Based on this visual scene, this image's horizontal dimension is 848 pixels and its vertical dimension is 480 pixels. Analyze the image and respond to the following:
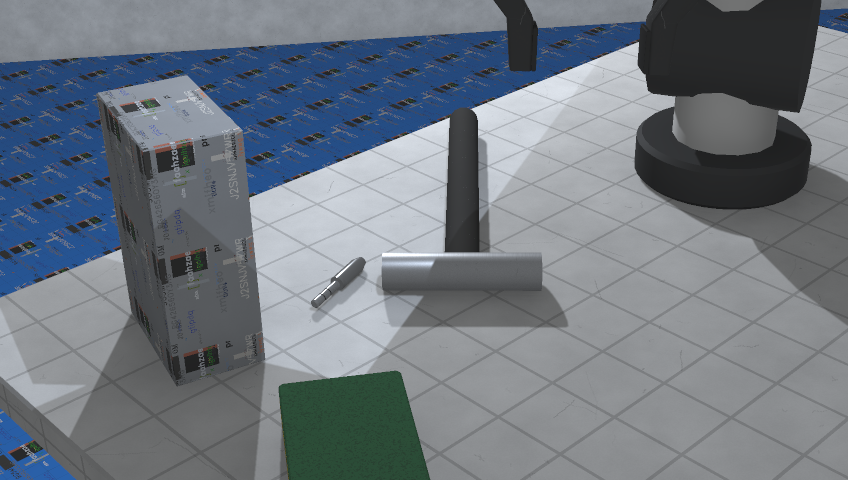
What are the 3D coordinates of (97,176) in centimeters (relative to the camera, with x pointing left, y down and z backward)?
(81.4, -15.8, -301.5)

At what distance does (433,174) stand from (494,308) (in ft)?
0.70

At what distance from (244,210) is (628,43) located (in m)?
3.20

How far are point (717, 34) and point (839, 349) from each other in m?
0.26

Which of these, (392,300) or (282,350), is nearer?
(282,350)

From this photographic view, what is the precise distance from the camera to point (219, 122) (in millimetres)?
705

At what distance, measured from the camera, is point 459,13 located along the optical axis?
3.85 m

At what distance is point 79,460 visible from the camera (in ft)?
2.30

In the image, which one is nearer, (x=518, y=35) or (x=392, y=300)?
(x=518, y=35)

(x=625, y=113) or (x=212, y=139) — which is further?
(x=625, y=113)

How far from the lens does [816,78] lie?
3.857 feet

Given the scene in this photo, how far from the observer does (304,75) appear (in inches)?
141.29

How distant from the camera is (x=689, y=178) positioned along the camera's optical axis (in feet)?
3.07

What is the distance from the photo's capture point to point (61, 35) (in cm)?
371.3

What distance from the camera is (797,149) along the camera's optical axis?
3.129 feet

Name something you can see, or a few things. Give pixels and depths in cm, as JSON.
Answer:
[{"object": "plug", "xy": [340, 280], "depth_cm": 84.2}, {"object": "hammer", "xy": [462, 235], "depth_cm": 86.1}]

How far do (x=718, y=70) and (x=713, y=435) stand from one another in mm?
321

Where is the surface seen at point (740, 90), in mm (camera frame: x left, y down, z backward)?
(-239, -113, -913)
